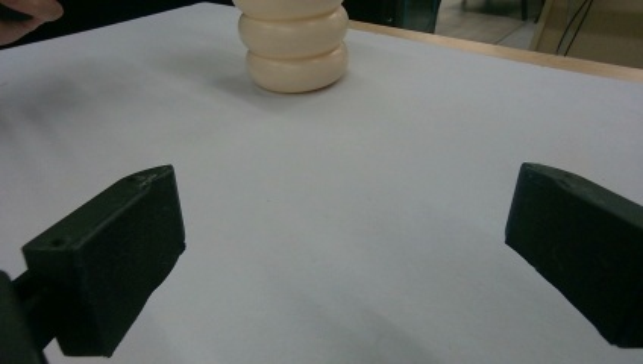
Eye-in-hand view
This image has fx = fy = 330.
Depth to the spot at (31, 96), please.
34.3 centimetres
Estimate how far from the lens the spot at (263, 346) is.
13.6 centimetres
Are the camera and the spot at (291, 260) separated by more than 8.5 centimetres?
Yes
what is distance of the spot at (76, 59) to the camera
42.3 centimetres
